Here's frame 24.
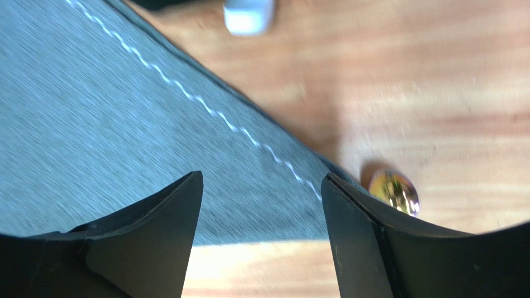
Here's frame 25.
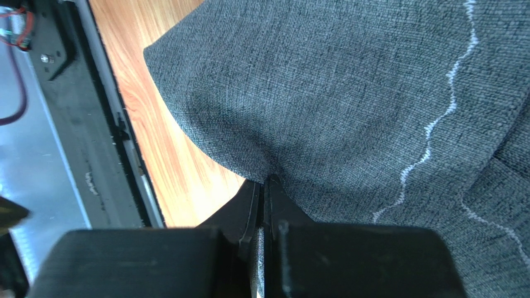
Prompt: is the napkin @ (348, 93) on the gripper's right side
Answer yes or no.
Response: yes

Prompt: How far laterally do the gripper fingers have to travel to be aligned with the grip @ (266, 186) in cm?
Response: right 0.3cm

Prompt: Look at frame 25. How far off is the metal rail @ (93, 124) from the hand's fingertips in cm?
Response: 22.2cm

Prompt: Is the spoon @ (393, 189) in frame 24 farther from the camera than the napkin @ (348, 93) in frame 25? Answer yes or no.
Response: yes

